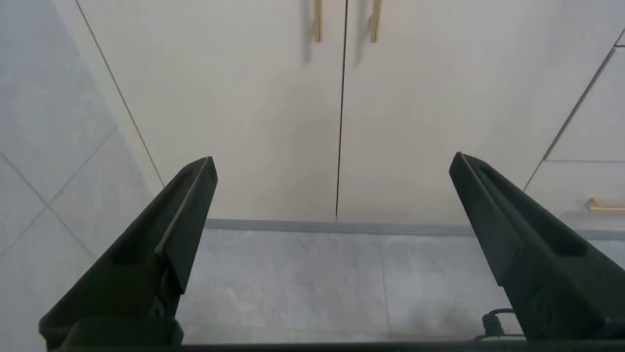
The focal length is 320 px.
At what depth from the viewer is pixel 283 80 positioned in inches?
20.91

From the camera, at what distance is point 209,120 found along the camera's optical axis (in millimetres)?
596

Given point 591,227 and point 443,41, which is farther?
point 591,227

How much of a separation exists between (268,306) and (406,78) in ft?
1.876

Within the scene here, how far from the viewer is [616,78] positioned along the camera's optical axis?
49.4 centimetres

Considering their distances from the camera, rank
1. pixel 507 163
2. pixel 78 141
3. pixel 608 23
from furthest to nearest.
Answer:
pixel 507 163 > pixel 78 141 > pixel 608 23

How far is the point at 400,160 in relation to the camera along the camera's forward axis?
638mm

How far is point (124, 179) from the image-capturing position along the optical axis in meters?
0.637

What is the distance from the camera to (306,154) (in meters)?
0.642

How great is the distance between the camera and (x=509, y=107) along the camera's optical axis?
53.9 centimetres

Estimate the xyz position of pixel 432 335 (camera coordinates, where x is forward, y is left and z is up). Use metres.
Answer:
(0.690, -0.267, -0.342)

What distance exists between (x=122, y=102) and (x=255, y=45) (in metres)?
0.281

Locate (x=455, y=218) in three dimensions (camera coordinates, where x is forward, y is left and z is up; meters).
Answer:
(0.742, -0.340, -0.091)

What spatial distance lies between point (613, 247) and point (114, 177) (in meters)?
1.195

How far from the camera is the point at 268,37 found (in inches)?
19.03

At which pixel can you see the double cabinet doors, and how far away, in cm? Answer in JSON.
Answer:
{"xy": [341, 108], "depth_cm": 56.5}

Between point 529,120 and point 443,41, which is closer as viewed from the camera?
point 443,41

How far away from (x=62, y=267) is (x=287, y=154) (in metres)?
0.421
